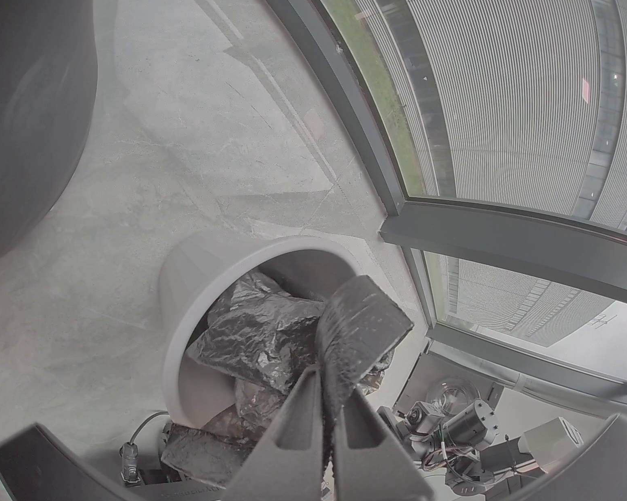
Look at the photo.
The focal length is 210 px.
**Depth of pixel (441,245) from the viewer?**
55.2 cm

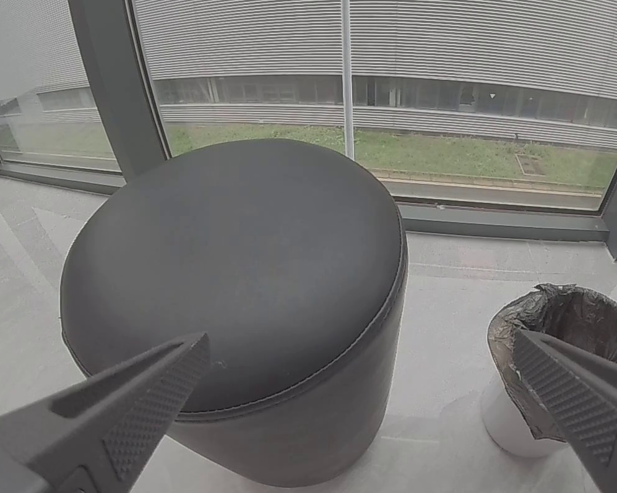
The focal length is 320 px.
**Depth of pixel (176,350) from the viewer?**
9.5 cm

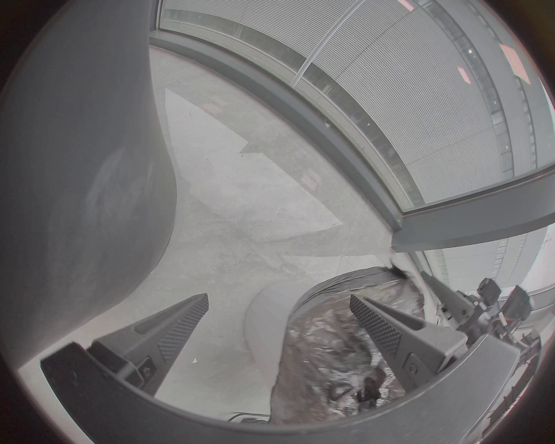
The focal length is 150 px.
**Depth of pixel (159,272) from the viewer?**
21.7 cm

